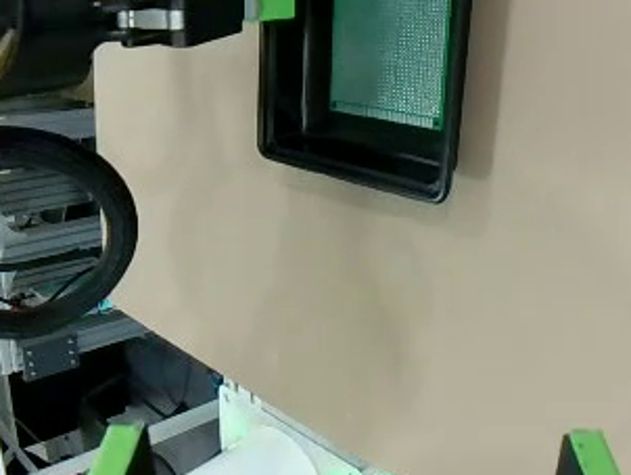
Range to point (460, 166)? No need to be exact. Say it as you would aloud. forty centimetres
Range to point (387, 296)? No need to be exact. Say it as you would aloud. forty-six centimetres
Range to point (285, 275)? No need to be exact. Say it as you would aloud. fifty-three centimetres
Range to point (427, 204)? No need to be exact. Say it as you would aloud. forty-two centimetres
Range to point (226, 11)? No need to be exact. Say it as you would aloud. thirty-seven centimetres
